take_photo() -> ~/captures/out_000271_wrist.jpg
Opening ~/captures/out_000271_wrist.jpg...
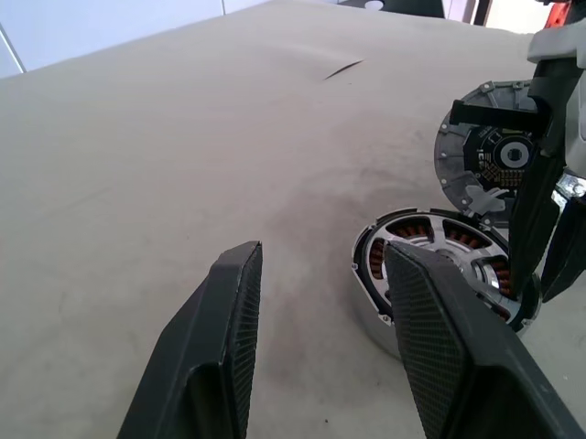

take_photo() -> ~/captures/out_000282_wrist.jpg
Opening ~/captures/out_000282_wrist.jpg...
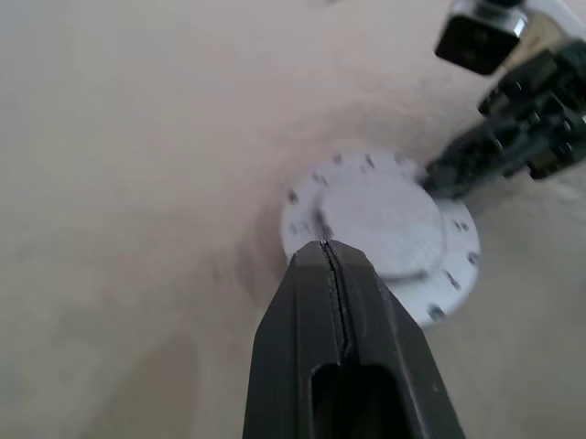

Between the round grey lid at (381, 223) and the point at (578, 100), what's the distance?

10.9 centimetres

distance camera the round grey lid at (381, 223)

15.3 centimetres

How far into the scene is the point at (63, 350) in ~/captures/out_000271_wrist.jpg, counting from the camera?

17.7 centimetres

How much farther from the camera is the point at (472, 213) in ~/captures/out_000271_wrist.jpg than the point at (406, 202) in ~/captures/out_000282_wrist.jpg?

4.1 centimetres

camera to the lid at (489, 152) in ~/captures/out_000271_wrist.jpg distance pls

18.6 centimetres

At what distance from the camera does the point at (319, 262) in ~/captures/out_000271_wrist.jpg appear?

21.3 centimetres

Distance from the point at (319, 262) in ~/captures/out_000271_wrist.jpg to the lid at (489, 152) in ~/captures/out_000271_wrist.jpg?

10.9 centimetres

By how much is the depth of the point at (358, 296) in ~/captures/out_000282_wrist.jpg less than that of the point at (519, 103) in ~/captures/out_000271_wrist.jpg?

11.3 centimetres

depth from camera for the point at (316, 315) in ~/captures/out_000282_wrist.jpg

6.4 centimetres

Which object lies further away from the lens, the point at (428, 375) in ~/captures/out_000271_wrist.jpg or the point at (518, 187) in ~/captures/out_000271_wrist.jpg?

the point at (518, 187) in ~/captures/out_000271_wrist.jpg

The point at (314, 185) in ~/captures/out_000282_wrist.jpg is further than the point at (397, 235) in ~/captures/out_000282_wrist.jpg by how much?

2.4 centimetres

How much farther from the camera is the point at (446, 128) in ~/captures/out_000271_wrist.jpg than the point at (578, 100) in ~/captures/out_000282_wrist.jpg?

3.7 centimetres

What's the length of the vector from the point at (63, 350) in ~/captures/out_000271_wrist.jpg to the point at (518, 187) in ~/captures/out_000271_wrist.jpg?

23.4 centimetres

